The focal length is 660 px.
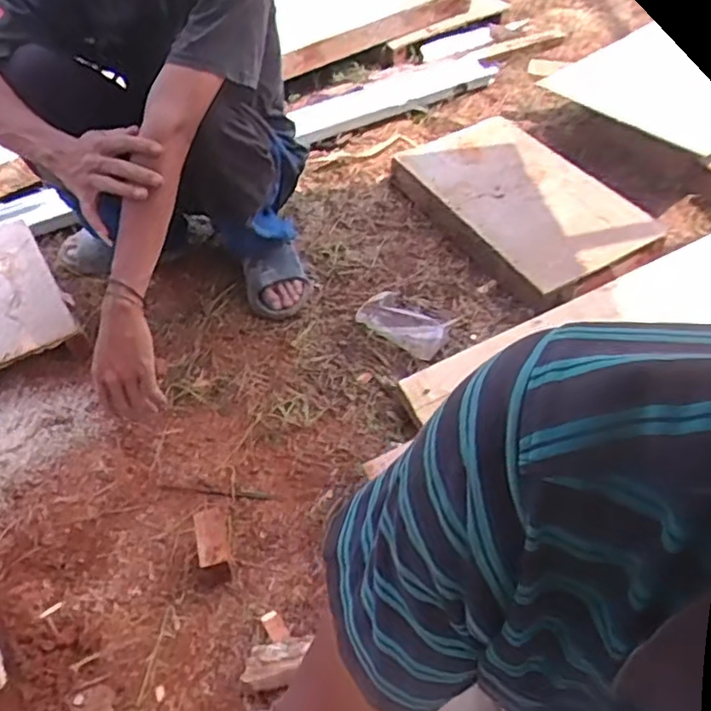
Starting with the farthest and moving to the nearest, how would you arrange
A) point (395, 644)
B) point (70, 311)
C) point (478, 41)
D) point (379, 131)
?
point (478, 41) → point (379, 131) → point (70, 311) → point (395, 644)

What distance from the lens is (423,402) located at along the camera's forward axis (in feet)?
3.41

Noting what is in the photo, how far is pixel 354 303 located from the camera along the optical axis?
48.85 inches

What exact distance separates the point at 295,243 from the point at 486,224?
0.39 meters

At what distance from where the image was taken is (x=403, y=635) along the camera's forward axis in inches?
12.39

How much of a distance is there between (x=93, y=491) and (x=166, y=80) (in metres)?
0.58

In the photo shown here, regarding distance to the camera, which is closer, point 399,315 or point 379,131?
point 399,315

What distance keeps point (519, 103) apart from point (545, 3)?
2.410 feet

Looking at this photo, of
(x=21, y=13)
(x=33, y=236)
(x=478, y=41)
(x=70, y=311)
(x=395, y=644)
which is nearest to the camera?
(x=395, y=644)

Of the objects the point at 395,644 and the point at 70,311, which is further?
the point at 70,311

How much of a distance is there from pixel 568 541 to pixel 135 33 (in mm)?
1017

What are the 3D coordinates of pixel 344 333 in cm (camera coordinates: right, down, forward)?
(-1.9, -4.0, 119.8)

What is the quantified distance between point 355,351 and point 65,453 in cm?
50.1

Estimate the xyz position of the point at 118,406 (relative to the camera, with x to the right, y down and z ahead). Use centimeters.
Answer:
(-30.8, 6.6, 85.5)

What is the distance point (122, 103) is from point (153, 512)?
68.6cm

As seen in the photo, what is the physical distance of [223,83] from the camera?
2.673 ft

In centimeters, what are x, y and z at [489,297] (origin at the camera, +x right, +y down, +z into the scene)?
(25.5, -10.9, 124.7)

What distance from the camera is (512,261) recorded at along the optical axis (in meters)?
1.26

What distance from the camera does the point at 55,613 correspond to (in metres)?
0.85

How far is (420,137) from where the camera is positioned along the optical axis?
160.9 centimetres

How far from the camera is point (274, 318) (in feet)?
3.96

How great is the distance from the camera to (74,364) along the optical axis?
3.724 feet

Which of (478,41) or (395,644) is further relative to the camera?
(478,41)
